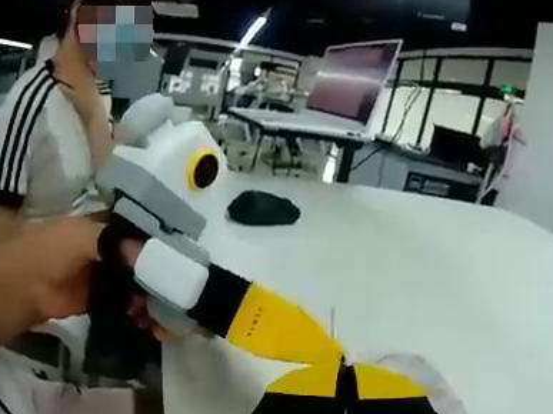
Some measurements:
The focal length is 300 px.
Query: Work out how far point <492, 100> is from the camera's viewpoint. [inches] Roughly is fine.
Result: Around 120 in
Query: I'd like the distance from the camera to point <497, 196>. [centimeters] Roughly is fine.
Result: Around 231 cm
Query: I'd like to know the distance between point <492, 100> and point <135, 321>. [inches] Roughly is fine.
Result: Around 169 in
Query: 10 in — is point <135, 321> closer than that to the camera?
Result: Yes
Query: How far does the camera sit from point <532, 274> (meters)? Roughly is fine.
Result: Around 0.38 m
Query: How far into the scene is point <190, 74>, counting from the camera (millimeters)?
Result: Around 4910 mm
